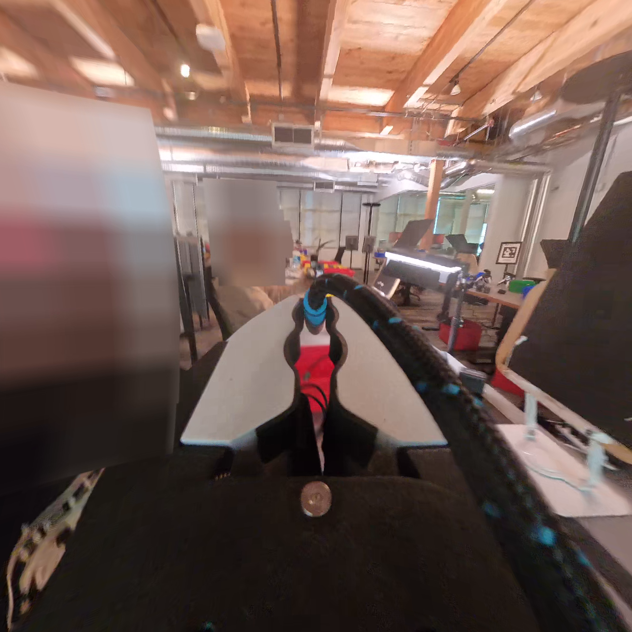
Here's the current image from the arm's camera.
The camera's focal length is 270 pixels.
Of the pair the spot at (308, 9) and the spot at (289, 520), the one farther out is the spot at (308, 9).
Measured from the camera, the spot at (2, 31) is 3.0 m away.
Seen from the camera, the spot at (609, 108) lies at a depth of 1.2 m.
